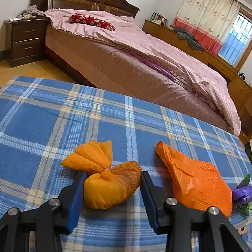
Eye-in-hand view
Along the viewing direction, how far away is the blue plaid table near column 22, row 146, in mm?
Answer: The blue plaid table near column 22, row 146 sits 116 millimeters from the camera.
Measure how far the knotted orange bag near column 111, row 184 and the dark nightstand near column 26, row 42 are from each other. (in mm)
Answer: The 3D distance between the knotted orange bag near column 111, row 184 and the dark nightstand near column 26, row 42 comes to 1617 millimeters.
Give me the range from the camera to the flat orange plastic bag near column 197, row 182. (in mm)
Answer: The depth of the flat orange plastic bag near column 197, row 182 is 140 millimeters.
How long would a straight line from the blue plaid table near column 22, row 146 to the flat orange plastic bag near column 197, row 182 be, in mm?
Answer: Straight-line distance, the blue plaid table near column 22, row 146 to the flat orange plastic bag near column 197, row 182: 189 millimeters.
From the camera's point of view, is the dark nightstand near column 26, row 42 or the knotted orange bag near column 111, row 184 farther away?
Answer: Of the knotted orange bag near column 111, row 184 and the dark nightstand near column 26, row 42, the camera is farther from the dark nightstand.
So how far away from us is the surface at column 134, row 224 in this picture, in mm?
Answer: Measured from the camera, the surface at column 134, row 224 is 105 millimeters away.
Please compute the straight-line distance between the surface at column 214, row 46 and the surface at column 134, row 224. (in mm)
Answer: Between the surface at column 214, row 46 and the surface at column 134, row 224, the distance is 3473 millimeters.
